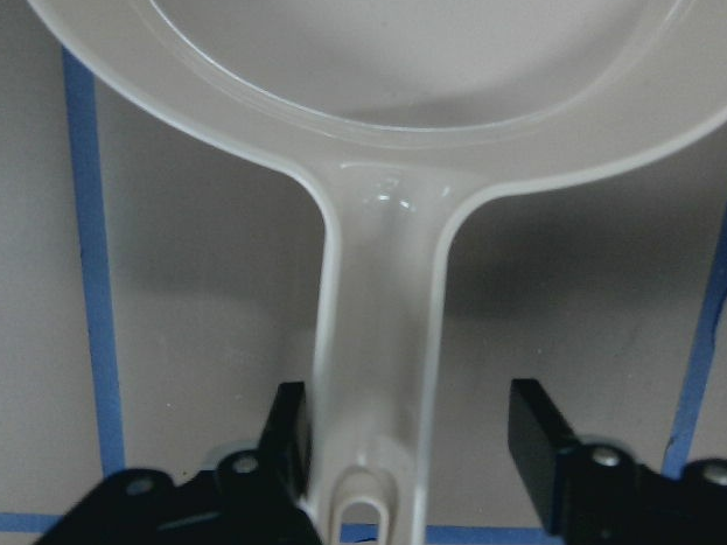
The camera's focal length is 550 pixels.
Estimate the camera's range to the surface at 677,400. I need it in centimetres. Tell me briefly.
Roughly 22.4cm from the viewpoint.
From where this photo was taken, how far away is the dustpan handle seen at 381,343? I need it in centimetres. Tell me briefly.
Roughly 16.7cm.
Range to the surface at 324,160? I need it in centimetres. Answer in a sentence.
That's 16.1cm.
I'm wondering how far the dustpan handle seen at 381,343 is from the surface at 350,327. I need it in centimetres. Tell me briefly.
About 1.1cm apart.
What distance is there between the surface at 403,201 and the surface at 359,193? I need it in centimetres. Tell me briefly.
Somewhere around 1.3cm.
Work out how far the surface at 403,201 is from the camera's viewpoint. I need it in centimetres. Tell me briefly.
16.3cm, roughly.
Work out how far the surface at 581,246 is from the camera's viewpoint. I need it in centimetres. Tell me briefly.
Somewhere near 20.5cm.
